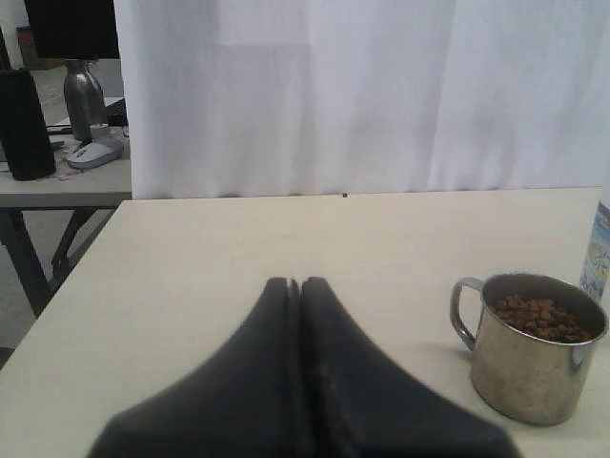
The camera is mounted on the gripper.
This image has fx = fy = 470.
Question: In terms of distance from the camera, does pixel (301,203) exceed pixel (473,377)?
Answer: Yes

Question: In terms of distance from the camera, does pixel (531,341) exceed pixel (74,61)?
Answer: No

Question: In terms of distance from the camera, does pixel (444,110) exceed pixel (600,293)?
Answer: Yes

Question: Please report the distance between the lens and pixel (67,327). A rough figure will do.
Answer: 45 centimeters

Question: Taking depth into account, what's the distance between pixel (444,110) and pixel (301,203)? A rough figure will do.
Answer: 25 centimeters

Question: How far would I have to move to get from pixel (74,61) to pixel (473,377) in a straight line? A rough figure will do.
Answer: 100 centimeters

